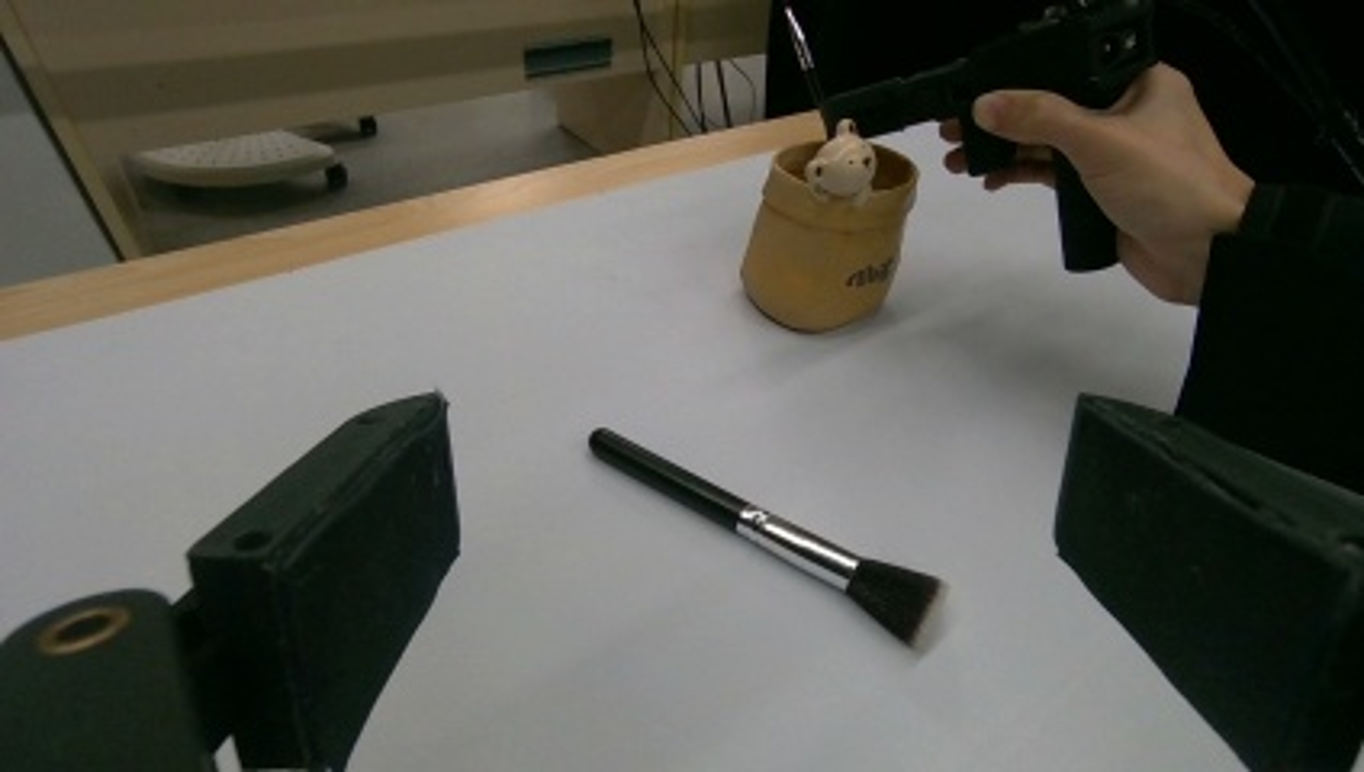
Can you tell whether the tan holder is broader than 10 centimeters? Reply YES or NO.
NO
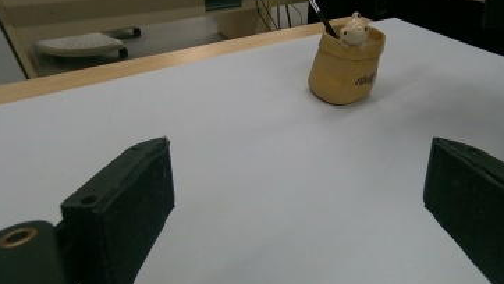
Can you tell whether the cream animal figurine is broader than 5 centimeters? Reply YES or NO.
NO
